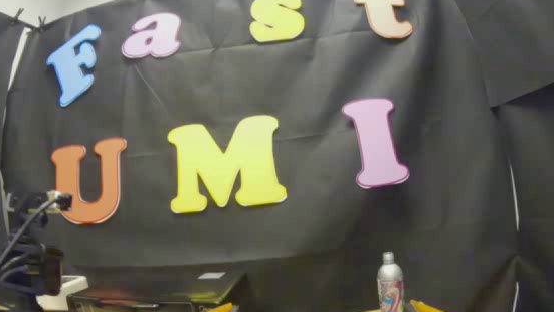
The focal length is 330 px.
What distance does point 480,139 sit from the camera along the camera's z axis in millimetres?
902

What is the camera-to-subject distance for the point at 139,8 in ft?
3.661

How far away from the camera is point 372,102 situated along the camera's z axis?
96.4 centimetres

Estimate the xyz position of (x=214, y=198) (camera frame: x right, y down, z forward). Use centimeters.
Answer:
(-18.7, 14.1, 94.7)

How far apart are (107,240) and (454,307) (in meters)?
1.154

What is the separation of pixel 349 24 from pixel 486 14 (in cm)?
49.7

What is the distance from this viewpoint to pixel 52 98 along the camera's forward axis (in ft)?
3.293

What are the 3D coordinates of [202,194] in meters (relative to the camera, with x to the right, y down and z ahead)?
(-0.226, 0.128, 0.954)

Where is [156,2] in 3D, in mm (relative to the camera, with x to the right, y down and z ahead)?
(-504, -709, 1116)

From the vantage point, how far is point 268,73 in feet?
3.336

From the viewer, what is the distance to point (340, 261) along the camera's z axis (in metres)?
0.877

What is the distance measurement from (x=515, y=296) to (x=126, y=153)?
1.429 meters

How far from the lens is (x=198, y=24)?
3.539 feet

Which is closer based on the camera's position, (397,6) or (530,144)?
(530,144)

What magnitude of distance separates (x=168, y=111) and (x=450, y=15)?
1102mm

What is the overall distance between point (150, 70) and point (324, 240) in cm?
86.5

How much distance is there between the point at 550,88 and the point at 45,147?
5.317 feet

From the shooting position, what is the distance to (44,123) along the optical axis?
3.197 feet

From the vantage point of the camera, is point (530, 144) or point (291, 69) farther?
point (291, 69)

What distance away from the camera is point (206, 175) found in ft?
3.164

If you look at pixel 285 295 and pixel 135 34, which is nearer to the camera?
pixel 285 295
